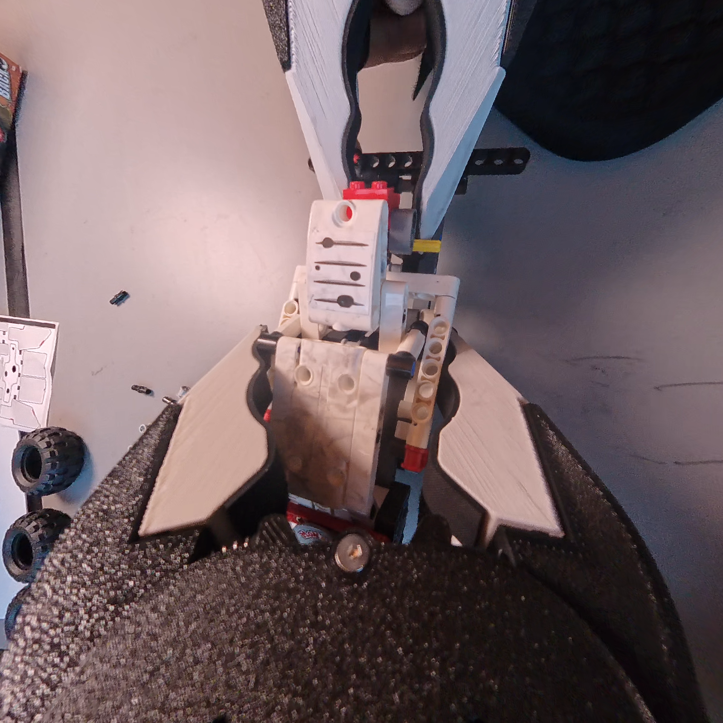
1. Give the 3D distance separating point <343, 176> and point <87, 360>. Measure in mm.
290
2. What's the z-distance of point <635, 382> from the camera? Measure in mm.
155
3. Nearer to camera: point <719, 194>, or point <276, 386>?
point <276, 386>
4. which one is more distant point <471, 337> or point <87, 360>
point <87, 360>
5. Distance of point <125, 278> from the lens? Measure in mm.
262
